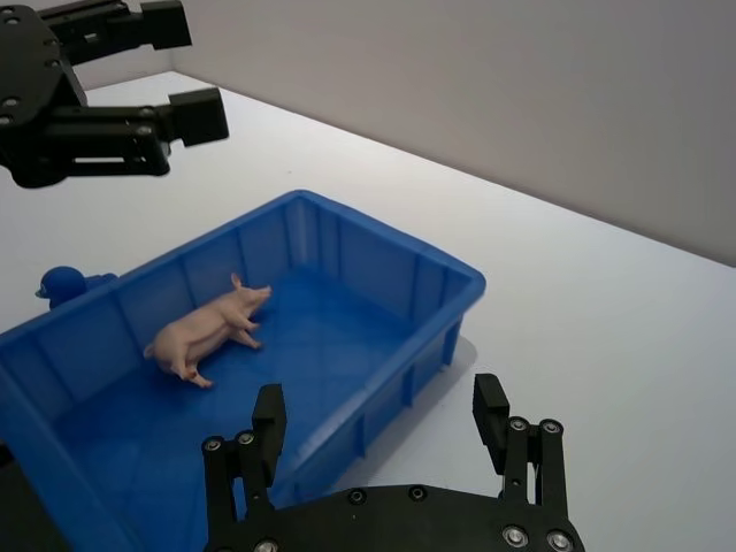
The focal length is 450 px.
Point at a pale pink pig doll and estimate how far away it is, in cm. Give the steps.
Position in the image: (196, 336)
Endpoints: (167, 372), (270, 291)
Apparent size = sqrt((270 - 167)^2 + (372 - 291)^2) = 131 px
Real size ≈ 9.1 cm
Depth = focal length * real size / apparent size = 450 * 9.1 / 131 = 31.3 cm
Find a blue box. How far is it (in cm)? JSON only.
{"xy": [361, 319], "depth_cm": 35.5}
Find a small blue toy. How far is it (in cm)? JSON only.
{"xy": [62, 284], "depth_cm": 32.5}
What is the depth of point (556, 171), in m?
0.493
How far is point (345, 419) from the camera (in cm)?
21.0
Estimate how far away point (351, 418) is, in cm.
21.4
